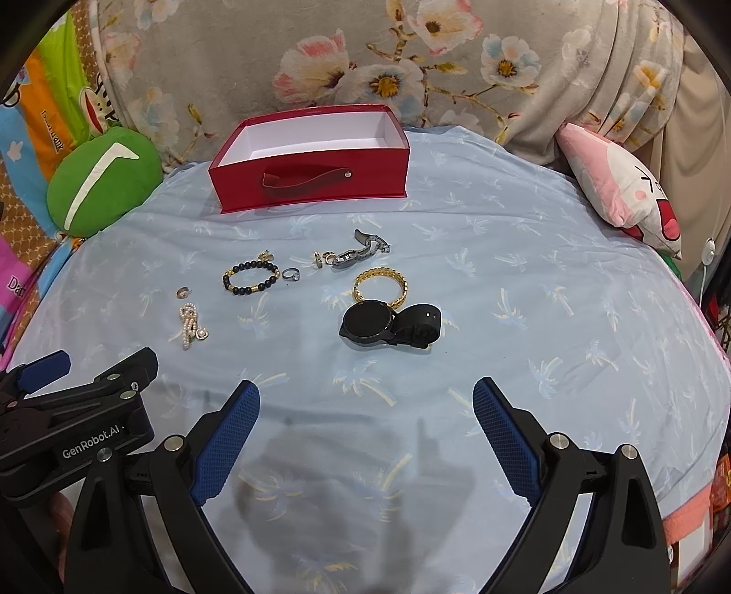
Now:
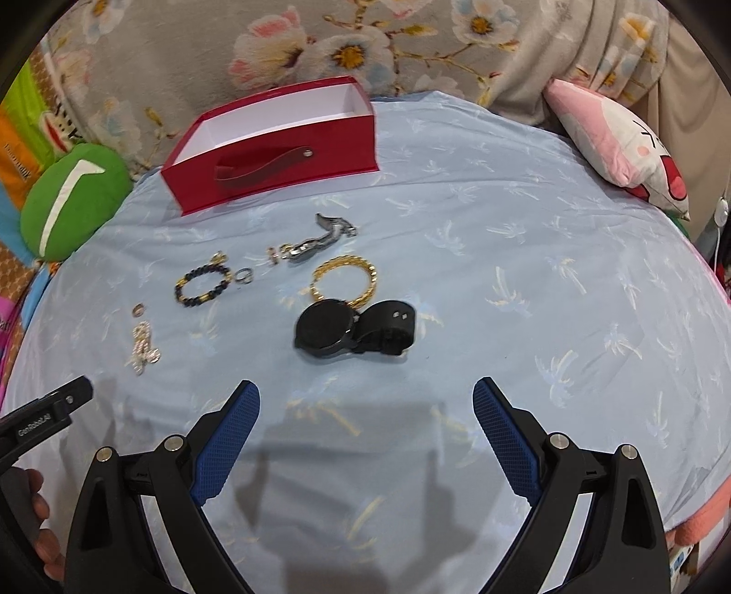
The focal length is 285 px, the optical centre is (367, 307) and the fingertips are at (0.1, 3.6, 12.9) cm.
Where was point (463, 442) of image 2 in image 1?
[471, 416]
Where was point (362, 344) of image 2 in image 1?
[397, 337]
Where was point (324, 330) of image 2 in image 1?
[368, 322]
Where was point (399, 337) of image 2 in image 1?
[426, 334]
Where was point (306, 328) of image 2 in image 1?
[352, 321]
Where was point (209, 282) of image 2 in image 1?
[257, 276]
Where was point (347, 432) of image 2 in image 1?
[384, 403]
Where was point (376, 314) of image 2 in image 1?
[410, 314]
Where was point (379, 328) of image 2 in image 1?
[412, 325]
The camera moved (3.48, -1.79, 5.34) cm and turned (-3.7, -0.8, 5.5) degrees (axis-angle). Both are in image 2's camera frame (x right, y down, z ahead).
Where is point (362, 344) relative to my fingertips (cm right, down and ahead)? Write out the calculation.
Match in image 1: (397, 337)
Lens distortion: small
With the camera's turn undone = (397, 337) rotated by (3.7, 0.8, -5.5) degrees = (403, 315)
Shift in x = 403 - 362 = 41 px
Pixels from centre = 403 - 367 = 36 px
Depth = (focal length · move right - pixels from centre · move ahead) / shift = (285 · 3.48 - 36 · 5.34) / 41 = (991.8 - 192.24) / 41 = 799.56 / 41 = 19.5 cm
Right of the camera = (x - centre x) · depth / focal length = (362 - 367) · 19.5 / 285 = -0.3 cm
Down from the camera = (y - centre y) · depth / focal length = (344 - 307) · 19.5 / 285 = 2.5 cm
From the fingertips = (right, down, depth) - fingertips = (-0.3, 2.5, 19.5) - (0.1, 3.6, 12.9) = (-0.4, -1.1, 6.6) cm
Between the fingers? no
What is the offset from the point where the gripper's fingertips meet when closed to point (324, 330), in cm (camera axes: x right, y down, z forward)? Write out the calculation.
Match in image 1: (368, 322)
Lens distortion: small
With the camera's turn undone = (368, 322) rotated by (3.7, 0.8, -5.5) degrees = (373, 303)
Shift in x = 373 - 324 = 49 px
Pixels from centre = 373 - 367 = 6 px
Depth = (focal length · move right - pixels from centre · move ahead) / shift = (285 · 3.48 - 6 · 5.34) / 49 = (991.8 - 32.04) / 49 = 959.76 / 49 = 19.6 cm
Right of the camera = (x - centre x) · depth / focal length = (324 - 367) · 19.6 / 285 = -3.0 cm
Down from the camera = (y - centre y) · depth / focal length = (330 - 307) · 19.6 / 285 = 1.6 cm
From the fingertips = (right, down, depth) - fingertips = (-3.0, 1.6, 19.6) - (0.1, 3.6, 12.9) = (-3.1, -2.0, 6.7) cm
Between the fingers? no
